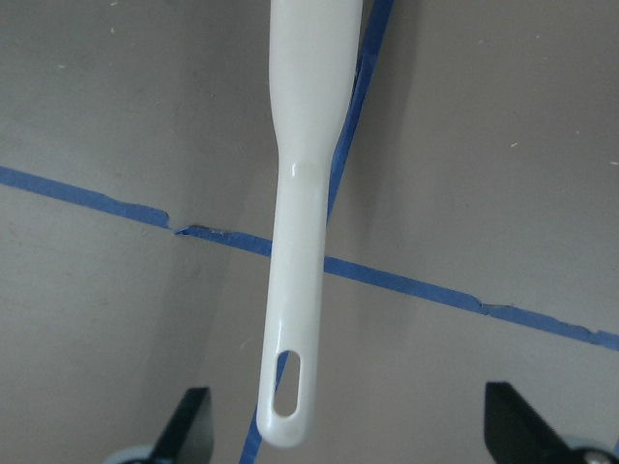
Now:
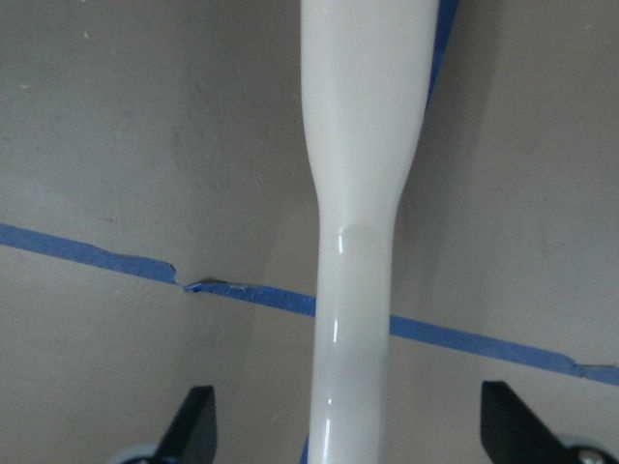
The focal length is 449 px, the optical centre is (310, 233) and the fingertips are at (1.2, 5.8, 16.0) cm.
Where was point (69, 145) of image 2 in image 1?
[91, 114]
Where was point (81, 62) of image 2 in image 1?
[107, 50]
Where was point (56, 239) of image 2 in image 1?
[75, 188]
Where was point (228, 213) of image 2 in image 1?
[213, 172]
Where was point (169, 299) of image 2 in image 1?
[163, 240]
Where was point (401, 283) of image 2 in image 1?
[346, 233]
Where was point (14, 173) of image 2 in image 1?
[46, 134]
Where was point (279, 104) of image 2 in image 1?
[255, 89]
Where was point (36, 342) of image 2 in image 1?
[51, 276]
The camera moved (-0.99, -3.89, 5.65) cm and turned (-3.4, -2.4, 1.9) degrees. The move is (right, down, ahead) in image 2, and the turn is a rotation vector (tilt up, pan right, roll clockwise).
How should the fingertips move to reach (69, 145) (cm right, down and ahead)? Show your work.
Same point in image 1: (91, 114)
Lens distortion: small
Without the rotation = (91, 114) rotated by (3.4, 2.4, -1.9) degrees = (106, 95)
Disparity in y = 95 - 145 = -50 px
Pixels from centre = 95 - 233 = -138 px
Depth = (focal length · move down - pixels from centre · move ahead) / disparity = (449 · (-3.89) - (-138) · 5.65) / (-50) = (-1746.61 - (-779.7)) / (-50) = -966.91 / (-50) = 19.3 cm
Right of the camera = (x - centre x) · depth / focal length = (69 - 310) · 19.3 / 449 = -10.4 cm
Down from the camera = (y - centre y) · depth / focal length = (145 - 233) · 19.3 / 449 = -3.8 cm
Offset = (right, down, depth) - fingertips = (-10.4, -3.8, 19.3) - (1.2, 5.8, 16.0) = (-11.6, -9.6, 3.3) cm
Between the fingers? no
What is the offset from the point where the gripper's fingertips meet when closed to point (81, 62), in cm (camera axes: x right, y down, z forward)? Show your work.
Same point in image 1: (107, 50)
Lens distortion: small
Without the rotation = (107, 50) rotated by (3.4, 2.4, -1.9) degrees = (118, 29)
Disparity in x = 118 - 81 = 37 px
Pixels from centre = 118 - 310 = -192 px
Depth = (focal length · move right - pixels from centre · move ahead) / disparity = (449 · (-0.99) - (-192) · 5.65) / 37 = (-444.51 - (-1084.8)) / 37 = 640.29 / 37 = 17.3 cm
Right of the camera = (x - centre x) · depth / focal length = (81 - 310) · 17.3 / 449 = -8.8 cm
Down from the camera = (y - centre y) · depth / focal length = (62 - 233) · 17.3 / 449 = -6.6 cm
Offset = (right, down, depth) - fingertips = (-8.8, -6.6, 17.3) - (1.2, 5.8, 16.0) = (-10.0, -12.4, 1.3) cm
Between the fingers? no
